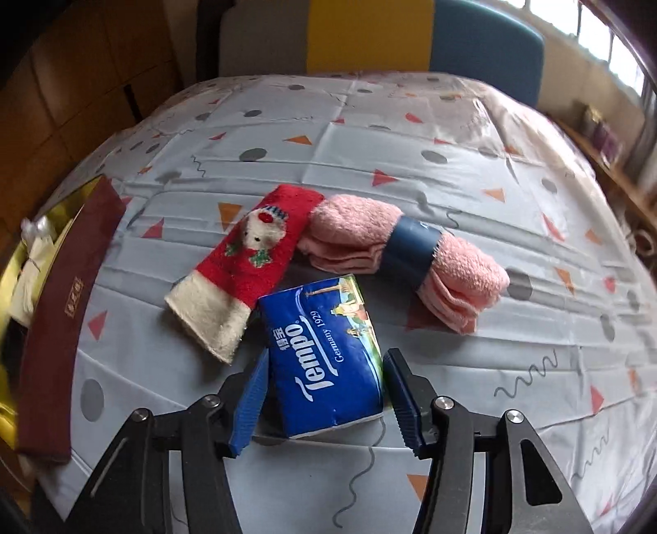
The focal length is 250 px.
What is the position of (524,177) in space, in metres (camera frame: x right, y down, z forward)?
(0.248, -0.138, 0.222)

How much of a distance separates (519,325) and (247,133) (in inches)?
13.97

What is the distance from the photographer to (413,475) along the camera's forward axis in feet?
0.32

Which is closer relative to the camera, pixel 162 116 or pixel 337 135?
pixel 337 135

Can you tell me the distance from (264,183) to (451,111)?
1.095 ft

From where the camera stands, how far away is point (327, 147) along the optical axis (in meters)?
0.24

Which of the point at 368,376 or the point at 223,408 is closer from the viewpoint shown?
the point at 223,408

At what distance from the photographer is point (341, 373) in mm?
108

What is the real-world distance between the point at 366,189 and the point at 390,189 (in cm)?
2.1

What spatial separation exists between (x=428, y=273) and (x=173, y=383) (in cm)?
15.7

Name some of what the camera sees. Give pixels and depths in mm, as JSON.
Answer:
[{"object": "Tempo tissue pack", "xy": [329, 349], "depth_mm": 113}, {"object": "rolled pink towel", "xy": [411, 255], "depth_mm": 128}, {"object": "bed", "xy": [411, 136], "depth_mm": 265}]

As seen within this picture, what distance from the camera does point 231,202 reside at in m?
0.20

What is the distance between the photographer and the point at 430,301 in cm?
13.1

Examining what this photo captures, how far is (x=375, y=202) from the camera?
0.467ft

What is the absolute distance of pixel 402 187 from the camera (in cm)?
20.5

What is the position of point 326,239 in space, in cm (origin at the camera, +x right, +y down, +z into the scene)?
(0.0, -2.7, 14.3)

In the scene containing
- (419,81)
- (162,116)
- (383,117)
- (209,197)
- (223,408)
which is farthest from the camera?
(419,81)

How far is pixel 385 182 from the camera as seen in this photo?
0.21 meters
